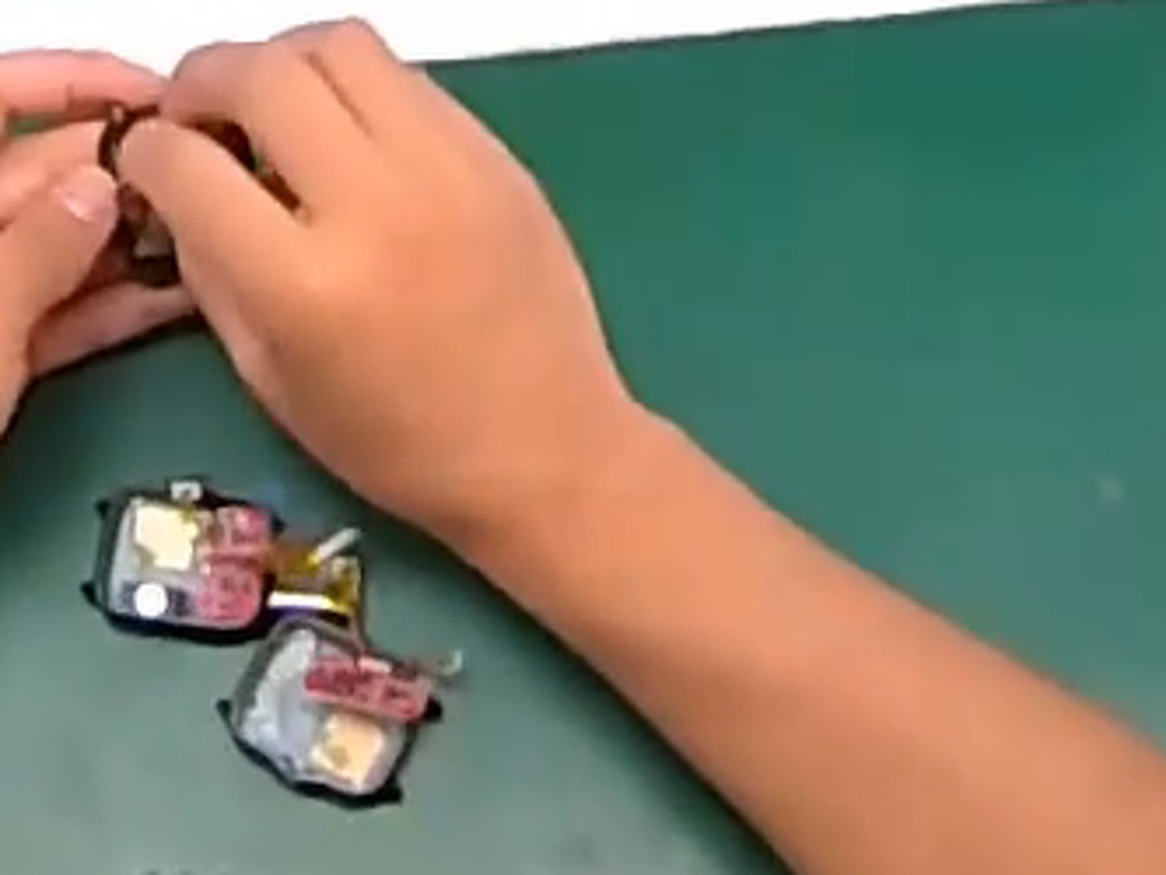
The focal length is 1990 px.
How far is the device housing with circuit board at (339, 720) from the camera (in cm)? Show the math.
Edge pixels: (219, 702), (411, 752)
Real size ≈ 4.8 cm
Size in the image = √((411 - 219)² + (752 - 702)²) = 198 px
Distance from the camera = focal length × real size / size in the image = 1990 × 4.8 / 198 = 48.2 cm
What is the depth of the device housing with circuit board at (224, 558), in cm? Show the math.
Edge pixels: (97, 544), (365, 583)
Real size ≈ 6.7 cm
Size in the image = √((365 - 97)² + (583 - 544)²) = 271 px
Distance from the camera = focal length × real size / size in the image = 1990 × 6.7 / 271 = 49.2 cm
